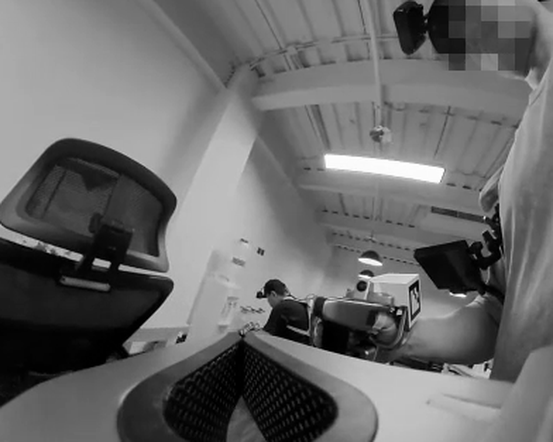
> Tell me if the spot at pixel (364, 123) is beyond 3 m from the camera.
No.
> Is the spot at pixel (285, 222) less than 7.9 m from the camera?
Yes.
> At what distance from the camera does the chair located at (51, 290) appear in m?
0.228 m.
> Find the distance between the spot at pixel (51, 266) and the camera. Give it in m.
0.214 m.
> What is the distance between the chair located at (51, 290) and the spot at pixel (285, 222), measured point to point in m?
3.406 m.
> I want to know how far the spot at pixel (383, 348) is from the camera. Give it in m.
0.249 m.
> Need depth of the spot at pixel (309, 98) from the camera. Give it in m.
1.742 m.
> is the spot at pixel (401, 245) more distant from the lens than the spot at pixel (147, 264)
Yes.
